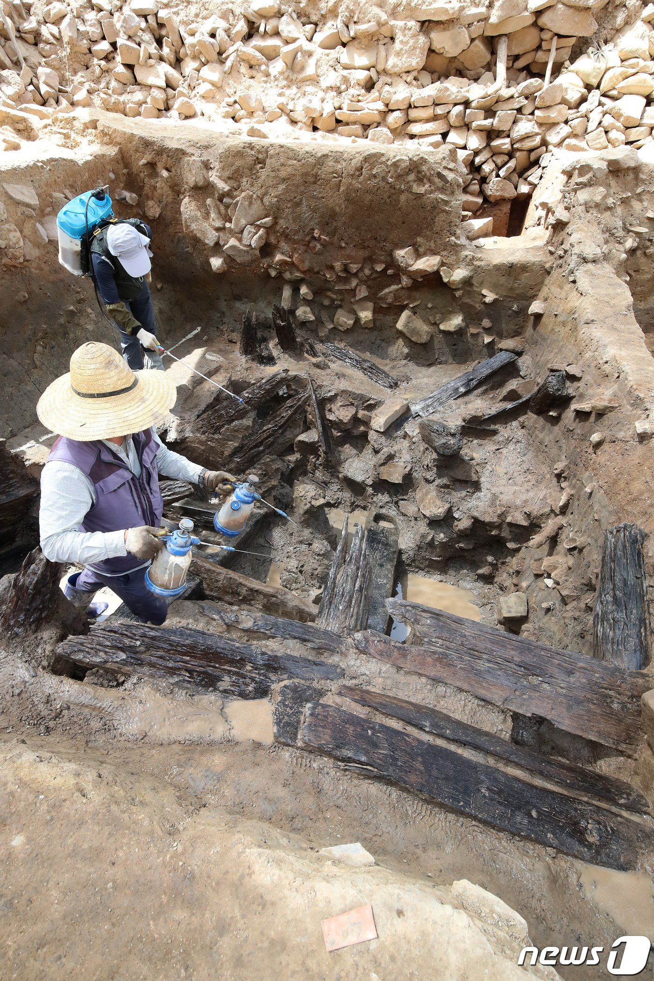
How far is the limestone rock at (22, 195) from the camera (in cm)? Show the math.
Edge pixels: (2, 187), (38, 198)
Physical span ≈ 35.7 cm
Span in the image = √((38 - 2)² + (198 - 187)²) = 38 px
Focal length ≈ 470 px
Depth = focal length × physical span / span in the image = 470 × 35.7 / 38 = 441.6 cm
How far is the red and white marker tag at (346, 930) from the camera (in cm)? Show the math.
Edge pixels: (323, 934), (373, 919)
Physical span ≈ 15.8 cm
Span in the image = √((373 - 323)² + (934 - 919)²) = 52 px
Depth = focal length × physical span / span in the image = 470 × 15.8 / 52 = 142.8 cm
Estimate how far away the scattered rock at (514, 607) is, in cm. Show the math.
Edge pixels: (513, 592), (513, 620)
Physical span ≈ 23.7 cm
Span in the image = 620 - 592 = 28 px
Depth = focal length × physical span / span in the image = 470 × 23.7 / 28 = 397.8 cm
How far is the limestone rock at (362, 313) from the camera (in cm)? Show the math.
Edge pixels: (364, 299), (364, 328)
Physical span ≈ 33.1 cm
Span in the image = 328 - 299 = 29 px
Depth = focal length × physical span / span in the image = 470 × 33.1 / 29 = 536.4 cm
